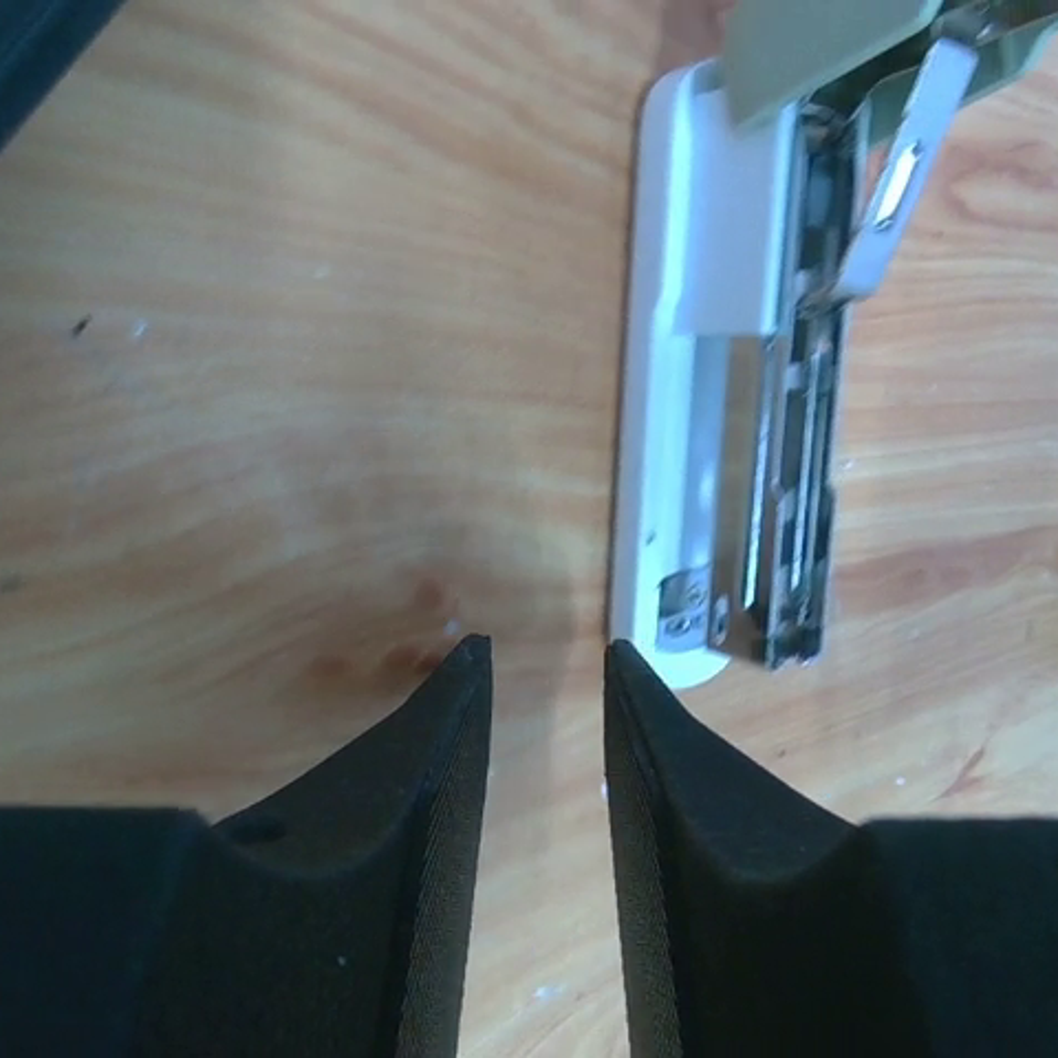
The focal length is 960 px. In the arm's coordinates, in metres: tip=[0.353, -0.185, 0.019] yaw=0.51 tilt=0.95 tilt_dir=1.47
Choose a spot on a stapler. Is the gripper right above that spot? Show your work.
Stapler: pixel (838, 78)
Where the gripper would land: (504, 643)
Gap right in the image ≈ 0.026 m
Gap up in the image ≈ 0.084 m
Image right, in the arm's axes = (cos(yaw), sin(yaw)) = (cos(0.51), sin(0.51)) = (0.873, 0.488)
Image up, in the arm's axes = (-sin(yaw), cos(yaw)) = (-0.488, 0.873)
Move = gap right × image right + gap up × image up = 0.026 × (0.873, 0.488) + 0.084 × (-0.488, 0.873) = (-0.018, 0.086) m
Target = tip + move = (0.353, -0.185) + (-0.018, 0.086) = (0.335, -0.099) m
Length of the move = √((-0.018)² + 0.086²) = 0.088 m
Lined up (within 0.02 m)? 0.088 ≥ 0.02, so no
